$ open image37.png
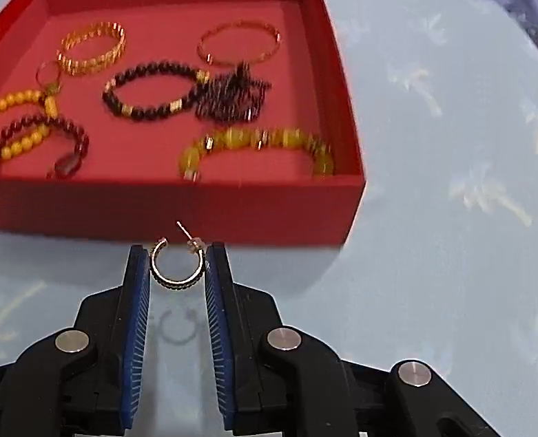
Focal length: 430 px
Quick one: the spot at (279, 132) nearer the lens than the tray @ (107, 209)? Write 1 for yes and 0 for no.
0
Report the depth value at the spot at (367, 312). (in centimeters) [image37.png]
~18.6 cm
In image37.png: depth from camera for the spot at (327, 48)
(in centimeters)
~23.1 cm
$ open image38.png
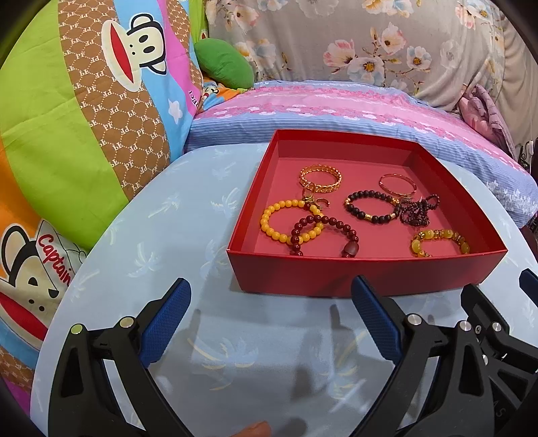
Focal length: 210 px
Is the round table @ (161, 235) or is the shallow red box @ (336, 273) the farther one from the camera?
the round table
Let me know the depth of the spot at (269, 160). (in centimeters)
~24.6 cm
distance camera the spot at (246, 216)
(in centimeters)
~15.8 cm
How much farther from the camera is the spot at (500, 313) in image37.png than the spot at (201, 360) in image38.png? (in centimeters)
7.1 cm
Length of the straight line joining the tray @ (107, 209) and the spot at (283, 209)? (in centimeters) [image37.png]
~7.5 cm
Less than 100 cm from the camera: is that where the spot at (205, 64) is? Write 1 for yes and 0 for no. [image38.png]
1
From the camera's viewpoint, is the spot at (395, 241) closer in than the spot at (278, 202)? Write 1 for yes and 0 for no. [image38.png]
1
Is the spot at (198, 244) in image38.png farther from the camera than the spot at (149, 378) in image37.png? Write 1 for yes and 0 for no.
1
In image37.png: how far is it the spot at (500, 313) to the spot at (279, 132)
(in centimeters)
~15.3 cm
